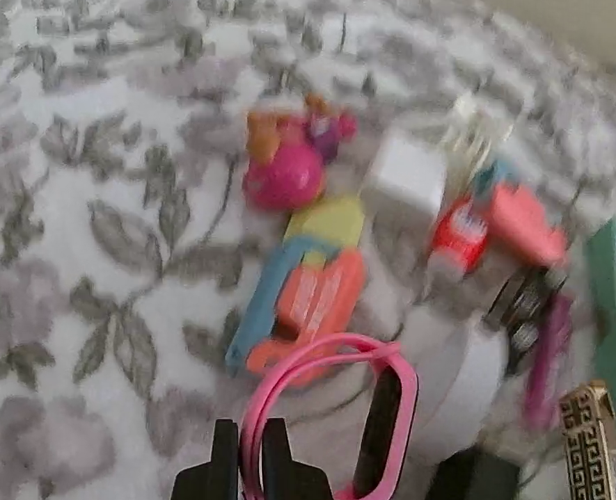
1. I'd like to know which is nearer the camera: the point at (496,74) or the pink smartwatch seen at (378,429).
The pink smartwatch seen at (378,429).
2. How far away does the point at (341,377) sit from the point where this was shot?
Approximately 18.7 cm.
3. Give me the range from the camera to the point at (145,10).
Approximately 31.5 cm.
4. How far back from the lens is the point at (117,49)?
Approximately 28.4 cm.
